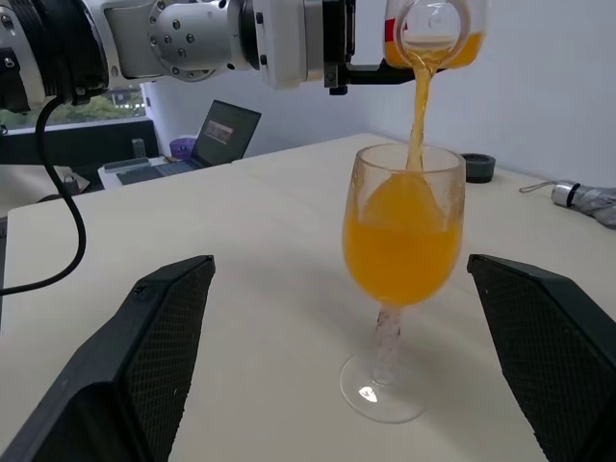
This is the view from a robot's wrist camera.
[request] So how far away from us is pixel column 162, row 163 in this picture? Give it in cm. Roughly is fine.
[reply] 104 cm
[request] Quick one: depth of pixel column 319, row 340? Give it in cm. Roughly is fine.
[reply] 31 cm
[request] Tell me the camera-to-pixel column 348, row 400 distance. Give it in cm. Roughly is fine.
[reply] 26 cm
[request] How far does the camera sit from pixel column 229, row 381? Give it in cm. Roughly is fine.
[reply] 28 cm
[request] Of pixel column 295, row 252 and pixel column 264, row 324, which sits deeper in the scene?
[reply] Pixel column 295, row 252
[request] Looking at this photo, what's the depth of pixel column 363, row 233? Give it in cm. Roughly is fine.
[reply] 20 cm
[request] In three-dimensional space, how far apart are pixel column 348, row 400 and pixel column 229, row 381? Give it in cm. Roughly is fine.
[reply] 9 cm
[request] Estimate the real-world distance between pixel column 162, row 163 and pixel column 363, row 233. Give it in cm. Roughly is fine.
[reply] 95 cm
